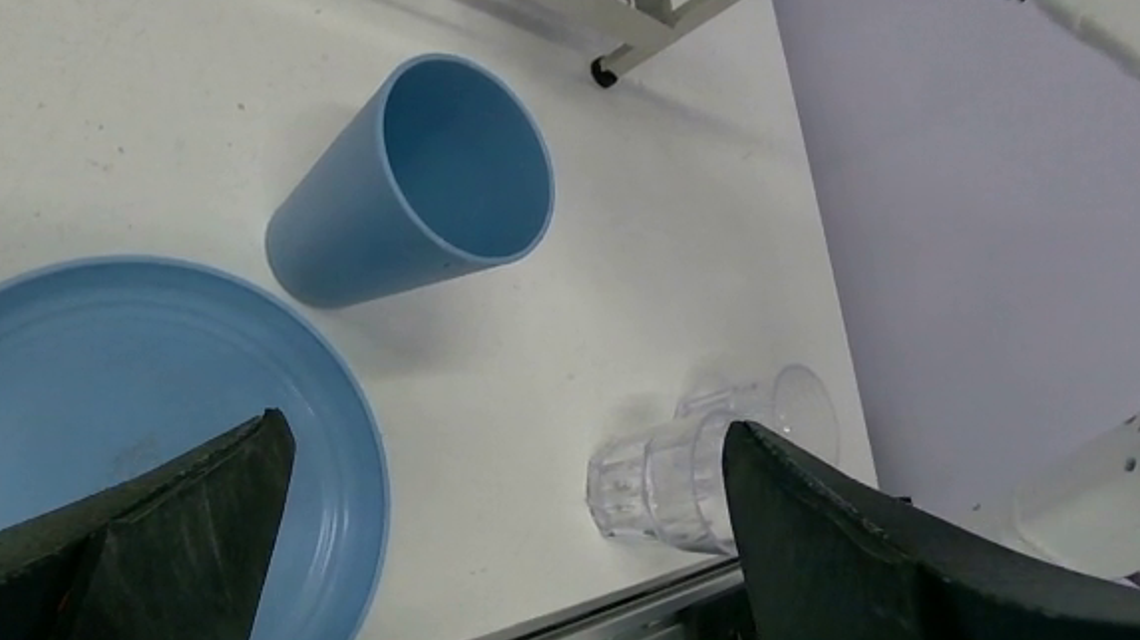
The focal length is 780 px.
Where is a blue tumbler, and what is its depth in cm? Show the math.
Location: (430, 191)
Edges: (278, 211), (542, 138)
Size in the image = √((542 − 278)² + (211 − 138)²) = 274 px
Real size ≈ 12.8 cm
Depth = focal length × real size / size in the image = 780 × 12.8 / 274 = 36.4 cm
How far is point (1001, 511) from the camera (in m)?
0.423
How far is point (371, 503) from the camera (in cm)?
36.7
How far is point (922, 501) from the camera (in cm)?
77.8
